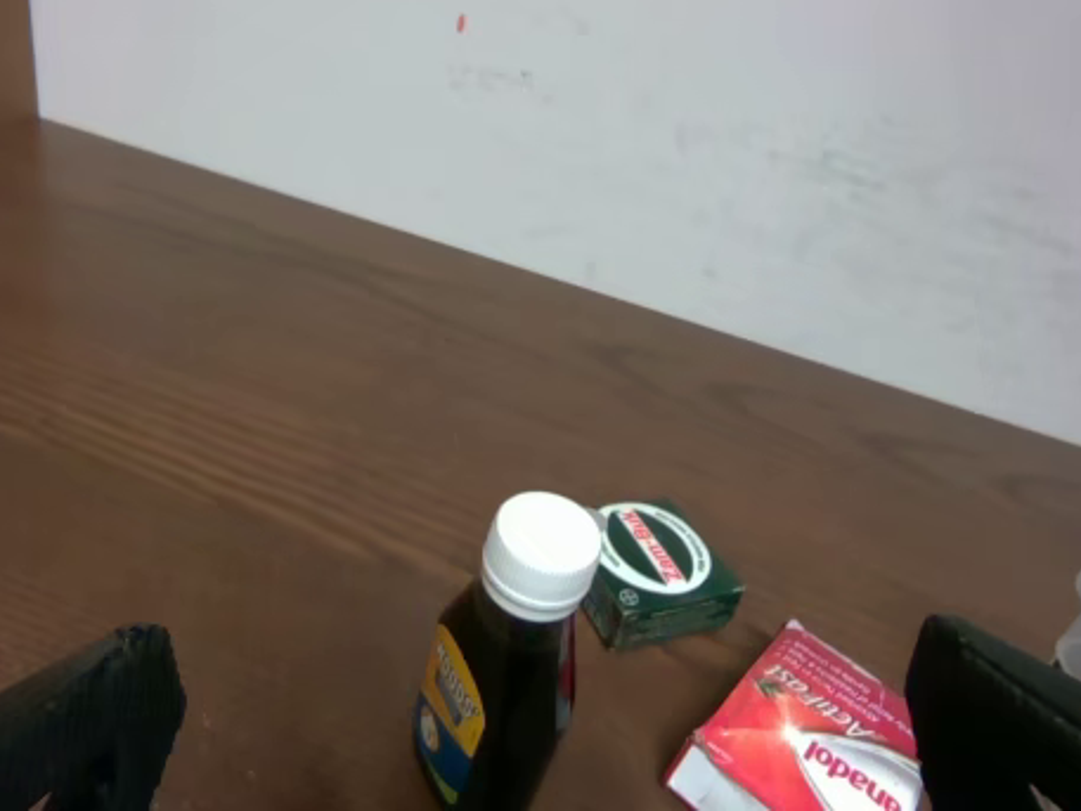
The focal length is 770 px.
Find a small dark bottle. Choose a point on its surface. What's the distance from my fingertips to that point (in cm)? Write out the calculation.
Where the fingertips would meet: at (518, 659), depth ≈ 9.5 cm
Small dark bottle: at (497, 682), depth ≈ 20.8 cm
Ahead = object depth − fingertip depth = 20.8 − 9.5 = 11.3 cm
Right of the fingertips ≈ -0.7 cm
Down from the fingertips ≈ 4.6 cm
Straight-line distance = √(ahead² + right² + down²) = √(11.3² + (-0.7)² + 4.6²) = 12.2 cm
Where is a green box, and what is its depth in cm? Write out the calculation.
Location: (665, 594)
Edge pixels: (646, 505), (670, 638)
Size in the image = √((670 − 646)² + (638 − 505)²) = 135 px
True size ≈ 6.0 cm
Distance from the camera = focal length × true size / size in the image = 770 × 6.0 / 135 = 34.2 cm
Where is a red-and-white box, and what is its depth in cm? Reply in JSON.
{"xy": [800, 748], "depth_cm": 25.5}
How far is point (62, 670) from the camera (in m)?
0.08
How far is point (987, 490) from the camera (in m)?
0.50
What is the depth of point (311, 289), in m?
0.52
